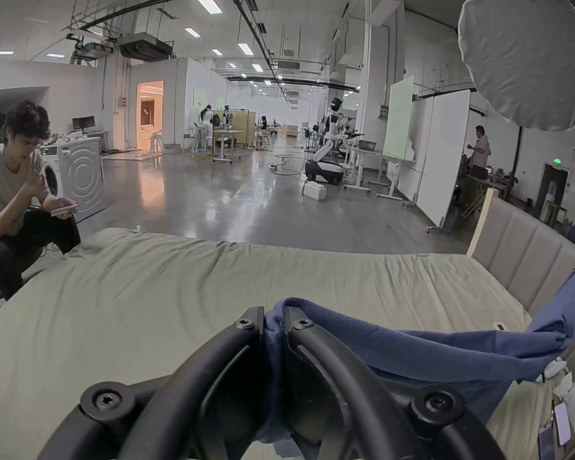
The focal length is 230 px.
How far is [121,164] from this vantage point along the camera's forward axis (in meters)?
4.237

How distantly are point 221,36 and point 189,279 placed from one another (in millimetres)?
7695

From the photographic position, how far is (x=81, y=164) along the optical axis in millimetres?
1586

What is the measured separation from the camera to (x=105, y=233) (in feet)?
2.827

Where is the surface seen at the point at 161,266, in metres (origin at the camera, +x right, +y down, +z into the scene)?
(-0.451, 0.141, 0.734)

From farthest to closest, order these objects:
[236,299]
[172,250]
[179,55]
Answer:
[179,55]
[172,250]
[236,299]

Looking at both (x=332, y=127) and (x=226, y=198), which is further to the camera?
(x=332, y=127)

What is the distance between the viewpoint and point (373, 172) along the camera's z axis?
521.5cm

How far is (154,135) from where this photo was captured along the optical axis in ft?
16.754

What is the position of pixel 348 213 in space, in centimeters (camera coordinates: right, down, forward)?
(78.8, -20.7, 285.2)

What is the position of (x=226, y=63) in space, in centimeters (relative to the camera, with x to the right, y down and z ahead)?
(-197.1, -550.4, 599.8)

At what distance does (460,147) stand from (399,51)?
4375 millimetres

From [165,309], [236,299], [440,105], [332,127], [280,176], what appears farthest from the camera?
[280,176]

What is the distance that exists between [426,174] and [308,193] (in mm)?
1836

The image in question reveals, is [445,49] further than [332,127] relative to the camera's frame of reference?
Yes

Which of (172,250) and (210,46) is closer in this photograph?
(172,250)

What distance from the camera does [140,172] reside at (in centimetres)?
377.6

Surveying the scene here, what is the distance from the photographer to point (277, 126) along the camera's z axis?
638.2 cm

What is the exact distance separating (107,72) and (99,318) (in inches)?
306.62

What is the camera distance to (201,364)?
0.209ft

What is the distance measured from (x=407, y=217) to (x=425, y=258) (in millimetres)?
2262

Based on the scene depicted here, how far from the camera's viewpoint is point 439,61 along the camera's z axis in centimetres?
457.5

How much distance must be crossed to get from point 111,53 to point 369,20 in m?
7.077
